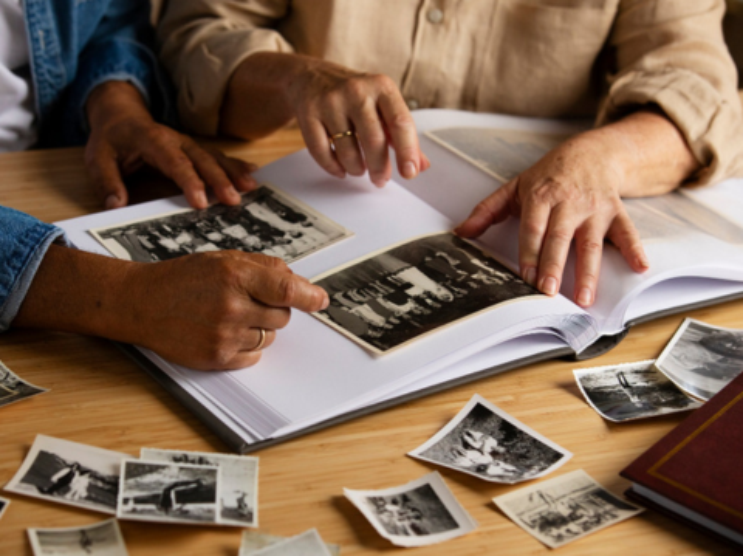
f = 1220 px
Distance of the photograph on album page near x=226, y=231 from the lens? Roughly is fine.
about 30 in
Measure longest side of the photograph on album page near x=226, y=231. Roughly is fine.
about 6 in
